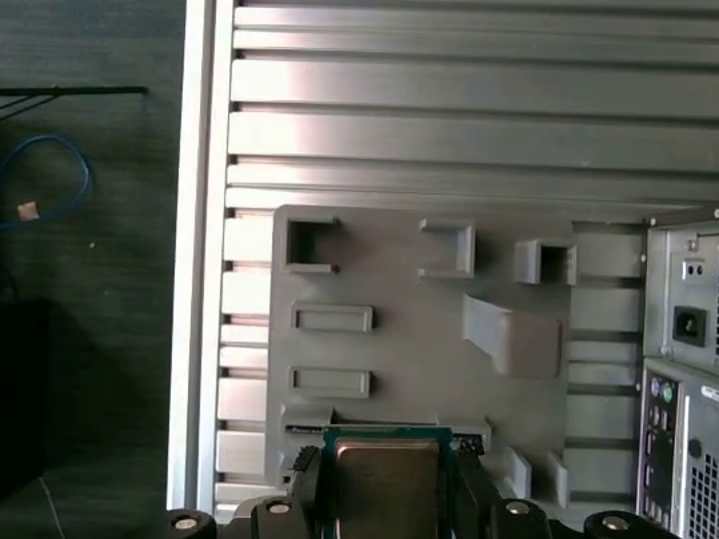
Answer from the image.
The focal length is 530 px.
The point at <454, 516> appears at a camera distance of 14.4cm.
Seen from the camera, the point at <142, 7> lies at a depth of 125.3cm.
In this image, the depth of the point at <583, 502> is roughly 39.3cm.
The straight-line distance between the point at <454, 516> and the point at <690, 460> is 25.4cm.
Of the point at <424, 438> and the point at <690, 460>, the shallower in depth is the point at <424, 438>.
The distance between the lens and the point at <659, 440> is 35.5cm.
The direct distance between the point at <472, 511> and the point at <142, 7> works out to 143.6cm.
